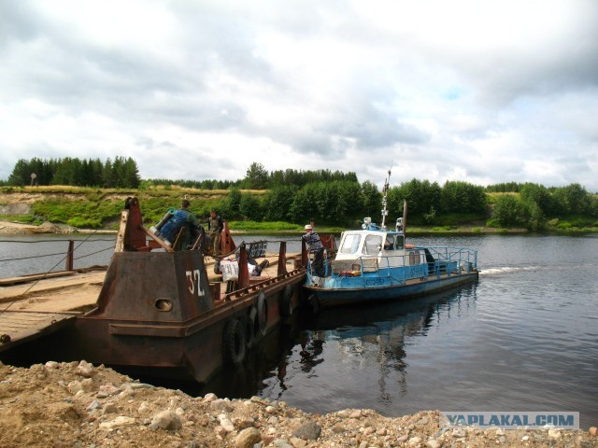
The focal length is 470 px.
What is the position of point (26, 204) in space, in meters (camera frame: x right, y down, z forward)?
(-45.98, -3.23, 78.62)

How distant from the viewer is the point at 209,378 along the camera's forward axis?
8.45 metres

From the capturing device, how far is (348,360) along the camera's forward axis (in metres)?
11.0

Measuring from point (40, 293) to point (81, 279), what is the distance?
2337 mm

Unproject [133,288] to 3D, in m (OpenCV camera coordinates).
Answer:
(-2.68, 1.05, 7.52)

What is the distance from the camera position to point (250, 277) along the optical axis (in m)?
13.5

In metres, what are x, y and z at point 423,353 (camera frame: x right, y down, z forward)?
(3.14, 3.26, 11.73)

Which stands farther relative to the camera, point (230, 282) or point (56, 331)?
point (230, 282)

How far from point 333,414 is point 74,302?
5489mm

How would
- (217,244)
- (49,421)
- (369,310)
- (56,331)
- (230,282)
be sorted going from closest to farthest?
(49,421)
(56,331)
(230,282)
(217,244)
(369,310)

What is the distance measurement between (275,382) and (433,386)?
3.16m

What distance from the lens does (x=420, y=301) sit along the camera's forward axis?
18.9 m

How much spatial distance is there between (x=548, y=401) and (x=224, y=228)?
8.24m

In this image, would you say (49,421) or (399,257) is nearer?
(49,421)

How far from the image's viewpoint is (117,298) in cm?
756

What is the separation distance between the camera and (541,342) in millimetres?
12672

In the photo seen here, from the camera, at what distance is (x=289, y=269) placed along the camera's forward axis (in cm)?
1839

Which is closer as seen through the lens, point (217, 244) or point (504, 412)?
point (504, 412)

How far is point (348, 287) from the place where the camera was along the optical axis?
16.0 meters

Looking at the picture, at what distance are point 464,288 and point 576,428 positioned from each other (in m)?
16.3

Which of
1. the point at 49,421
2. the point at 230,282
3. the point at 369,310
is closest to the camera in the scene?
the point at 49,421

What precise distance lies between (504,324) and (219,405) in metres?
11.6

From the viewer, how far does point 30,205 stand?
3081 inches
